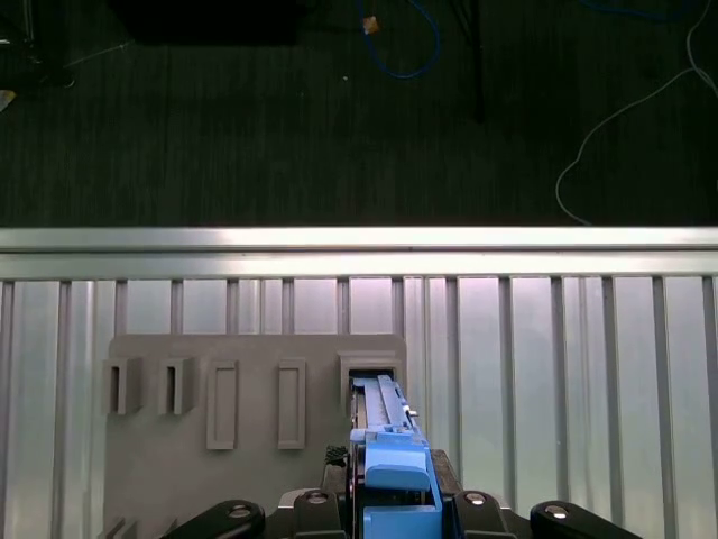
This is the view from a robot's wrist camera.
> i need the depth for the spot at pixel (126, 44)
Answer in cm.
About 115.9 centimeters.
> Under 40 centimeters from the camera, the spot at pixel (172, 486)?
Yes.
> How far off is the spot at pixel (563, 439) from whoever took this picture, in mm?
About 325 millimeters.
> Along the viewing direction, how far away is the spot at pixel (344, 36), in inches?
About 46.8 inches.
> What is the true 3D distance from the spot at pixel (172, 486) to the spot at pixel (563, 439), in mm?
About 281 millimeters.
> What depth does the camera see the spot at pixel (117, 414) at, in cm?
About 30.3 centimeters.
